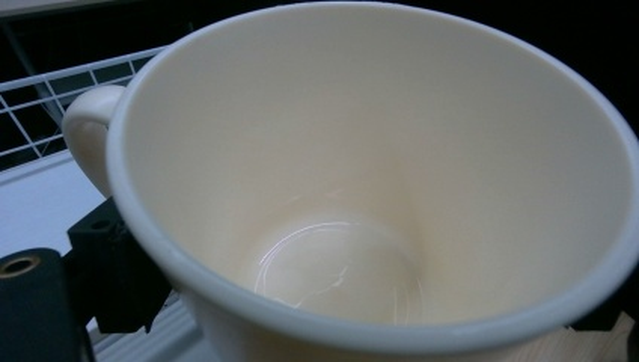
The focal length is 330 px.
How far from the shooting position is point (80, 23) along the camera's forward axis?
165.9 centimetres
